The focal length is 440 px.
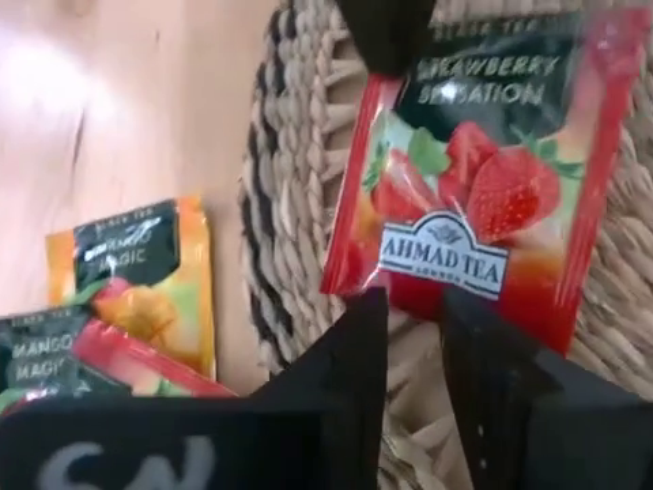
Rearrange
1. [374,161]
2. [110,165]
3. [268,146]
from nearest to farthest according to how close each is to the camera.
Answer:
[374,161]
[268,146]
[110,165]

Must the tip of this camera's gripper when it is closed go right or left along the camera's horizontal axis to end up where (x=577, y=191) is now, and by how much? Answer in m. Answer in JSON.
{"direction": "right", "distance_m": 0.037}

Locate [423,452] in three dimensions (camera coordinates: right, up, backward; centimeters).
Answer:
(2.4, -5.2, -10.8)

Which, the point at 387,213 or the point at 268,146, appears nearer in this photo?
the point at 387,213

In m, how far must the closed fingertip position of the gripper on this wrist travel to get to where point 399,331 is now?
0.008

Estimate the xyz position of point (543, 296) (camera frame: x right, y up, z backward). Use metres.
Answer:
(0.049, -0.012, -0.096)

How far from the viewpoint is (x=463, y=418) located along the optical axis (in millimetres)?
85

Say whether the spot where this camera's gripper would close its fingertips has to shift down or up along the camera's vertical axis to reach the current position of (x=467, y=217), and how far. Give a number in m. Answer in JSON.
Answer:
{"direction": "up", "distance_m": 0.025}

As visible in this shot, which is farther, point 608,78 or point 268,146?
point 268,146

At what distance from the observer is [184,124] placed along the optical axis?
0.171m

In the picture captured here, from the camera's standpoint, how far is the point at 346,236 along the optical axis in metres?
0.123

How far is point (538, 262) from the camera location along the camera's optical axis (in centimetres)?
9.7

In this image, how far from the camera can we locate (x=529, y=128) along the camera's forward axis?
0.101 m

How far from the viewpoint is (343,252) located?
12.2 centimetres

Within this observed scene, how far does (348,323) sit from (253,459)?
1.94 inches

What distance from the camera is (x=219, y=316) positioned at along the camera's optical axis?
141 millimetres

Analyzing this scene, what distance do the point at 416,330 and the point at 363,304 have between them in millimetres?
26

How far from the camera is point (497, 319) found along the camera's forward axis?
0.083 m

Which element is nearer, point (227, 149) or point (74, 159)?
point (227, 149)

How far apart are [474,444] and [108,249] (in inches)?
5.25

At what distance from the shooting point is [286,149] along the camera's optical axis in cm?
14.5

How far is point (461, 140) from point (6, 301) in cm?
17.7

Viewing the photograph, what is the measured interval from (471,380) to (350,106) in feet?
0.304

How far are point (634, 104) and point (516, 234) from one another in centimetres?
4.9

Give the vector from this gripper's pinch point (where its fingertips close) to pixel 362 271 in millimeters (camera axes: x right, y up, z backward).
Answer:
(-10, 11, -11)

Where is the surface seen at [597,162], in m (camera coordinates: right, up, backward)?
(0.062, 0.019, -0.095)

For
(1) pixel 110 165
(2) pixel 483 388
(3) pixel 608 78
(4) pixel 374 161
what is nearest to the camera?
(2) pixel 483 388
